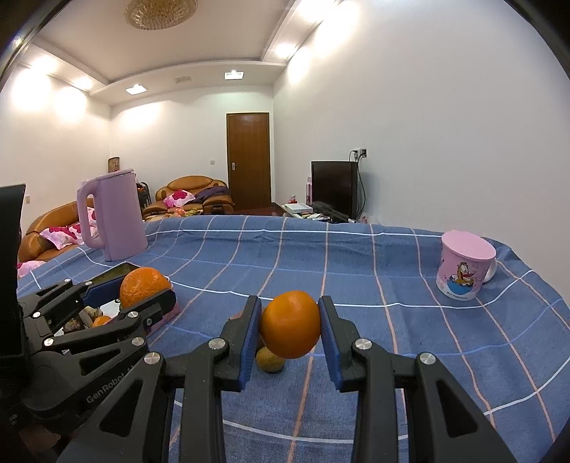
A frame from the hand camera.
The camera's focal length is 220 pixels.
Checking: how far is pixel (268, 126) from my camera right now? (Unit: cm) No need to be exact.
around 406 cm
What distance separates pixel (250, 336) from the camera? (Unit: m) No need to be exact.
around 0.09 m
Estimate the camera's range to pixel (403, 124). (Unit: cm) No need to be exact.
around 107 cm
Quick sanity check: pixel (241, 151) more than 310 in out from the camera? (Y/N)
N
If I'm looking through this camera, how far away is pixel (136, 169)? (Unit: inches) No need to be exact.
around 137 in
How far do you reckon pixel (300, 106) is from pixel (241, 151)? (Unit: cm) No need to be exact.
around 187 cm
